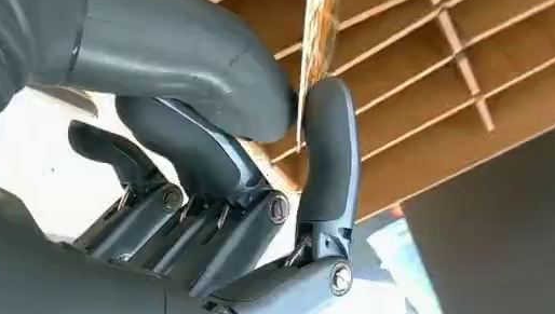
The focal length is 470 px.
Which is further into the scene, the spot at 62,120 or the spot at 427,54? Answer in a sentence.
Out of the spot at 62,120 and the spot at 427,54, the one further from the camera is the spot at 62,120.
What's the depth of the spot at 489,280 in this frame? Answer in a sentence.
The camera sees the spot at 489,280 at a depth of 10.2 inches.
camera to the spot at 492,69 longer than camera to the spot at 72,199?
no
What's the camera depth reading for the spot at 445,203? Answer in a sentence.
The spot at 445,203 lies at roughly 11.8 inches from the camera.
Estimate the real-world distance between the spot at 445,203 and the spot at 492,69. Answer in a sentence.
The vector from the spot at 445,203 to the spot at 492,69 has a length of 4.3 inches.
Estimate how far the spot at 72,199 lies from the spot at 427,54 in the physical scene. Answer in a sentence.
From the spot at 427,54 to the spot at 72,199 it is 12.2 inches.
